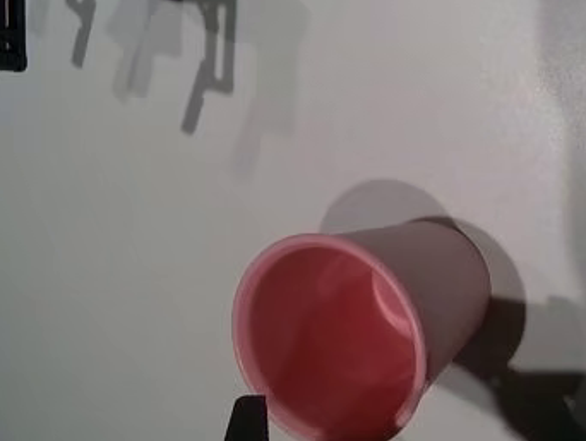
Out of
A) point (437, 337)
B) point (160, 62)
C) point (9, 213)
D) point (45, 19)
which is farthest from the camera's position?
point (9, 213)

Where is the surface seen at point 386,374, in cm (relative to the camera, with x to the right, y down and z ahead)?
(3.4, 5.7, 24.4)

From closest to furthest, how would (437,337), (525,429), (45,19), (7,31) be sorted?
(437,337)
(7,31)
(525,429)
(45,19)

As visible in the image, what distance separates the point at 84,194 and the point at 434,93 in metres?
0.212

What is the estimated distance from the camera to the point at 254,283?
214 millimetres

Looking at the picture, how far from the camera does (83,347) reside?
40.1cm

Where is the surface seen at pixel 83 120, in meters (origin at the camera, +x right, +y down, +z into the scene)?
(-0.111, -0.053, 0.374)

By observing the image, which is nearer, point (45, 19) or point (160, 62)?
point (160, 62)

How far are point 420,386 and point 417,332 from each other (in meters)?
0.017

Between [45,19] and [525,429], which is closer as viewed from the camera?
[525,429]

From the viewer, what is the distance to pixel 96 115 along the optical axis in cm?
36.7

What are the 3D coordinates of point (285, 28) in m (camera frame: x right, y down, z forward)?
(-0.003, -0.082, 0.292)

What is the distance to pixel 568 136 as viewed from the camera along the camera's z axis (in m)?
0.229

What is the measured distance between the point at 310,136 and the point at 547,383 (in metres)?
0.140

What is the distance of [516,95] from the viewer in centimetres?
23.8

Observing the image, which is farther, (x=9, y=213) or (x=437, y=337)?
(x=9, y=213)

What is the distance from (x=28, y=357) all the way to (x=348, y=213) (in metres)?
0.254

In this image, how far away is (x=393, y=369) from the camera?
0.815 feet

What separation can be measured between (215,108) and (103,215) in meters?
0.098

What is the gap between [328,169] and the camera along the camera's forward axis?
28.9cm

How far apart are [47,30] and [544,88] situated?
27.3 centimetres

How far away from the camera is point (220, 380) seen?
0.342 m

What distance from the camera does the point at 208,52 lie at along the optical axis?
318 mm
